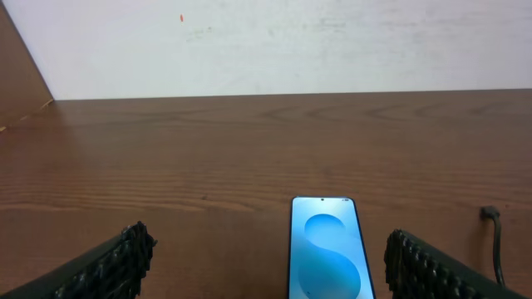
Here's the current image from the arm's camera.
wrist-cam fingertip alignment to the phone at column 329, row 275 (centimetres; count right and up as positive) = +5.7, -13.9
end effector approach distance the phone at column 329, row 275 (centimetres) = 10.0
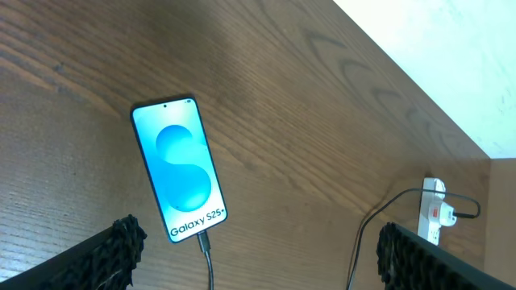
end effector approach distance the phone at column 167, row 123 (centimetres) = 20.5
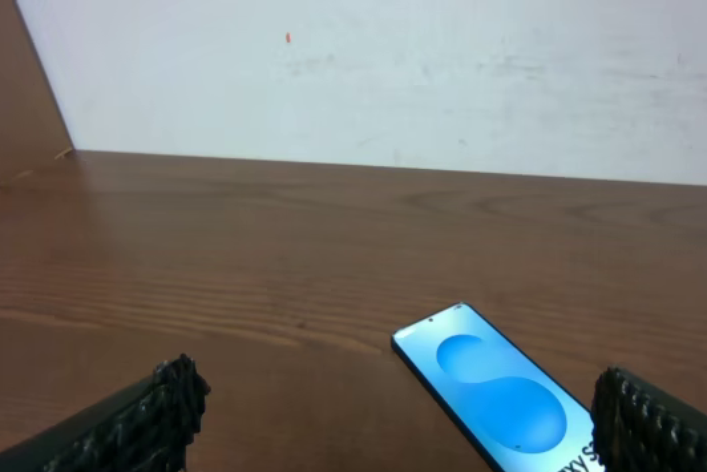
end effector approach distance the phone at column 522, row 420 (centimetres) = 11.9
